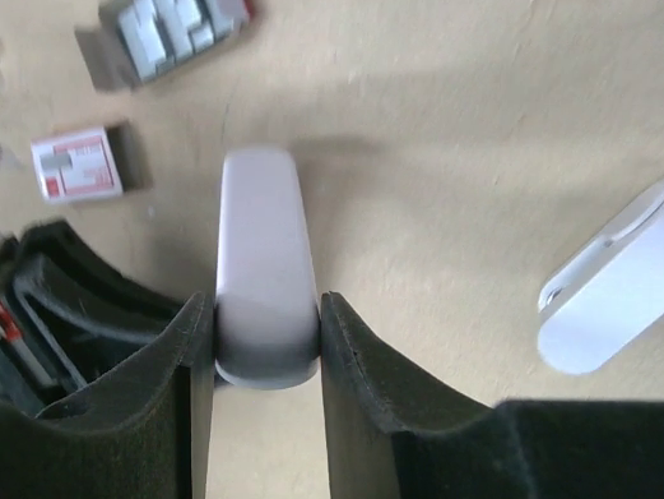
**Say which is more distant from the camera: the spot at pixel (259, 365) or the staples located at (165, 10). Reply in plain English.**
Of the spot at pixel (259, 365) and the staples located at (165, 10), the one sitting further away is the staples located at (165, 10).

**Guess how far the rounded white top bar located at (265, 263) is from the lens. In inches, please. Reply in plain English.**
Along the camera's viewing axis, the rounded white top bar located at (265, 263) is 5.8 in out.

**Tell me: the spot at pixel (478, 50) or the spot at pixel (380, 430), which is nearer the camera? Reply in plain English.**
Weighing the spot at pixel (478, 50) against the spot at pixel (380, 430) for camera distance, the nearer is the spot at pixel (380, 430).

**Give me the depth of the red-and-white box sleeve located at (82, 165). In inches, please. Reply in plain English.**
In camera coordinates, the red-and-white box sleeve located at (82, 165) has a depth of 11.5 in.

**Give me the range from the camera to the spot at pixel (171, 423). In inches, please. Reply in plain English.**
From the viewpoint of this photo, the spot at pixel (171, 423) is 2.9 in away.

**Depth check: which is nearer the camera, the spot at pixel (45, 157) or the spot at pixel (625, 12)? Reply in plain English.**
Of the two, the spot at pixel (45, 157) and the spot at pixel (625, 12), the one nearest the camera is the spot at pixel (625, 12).

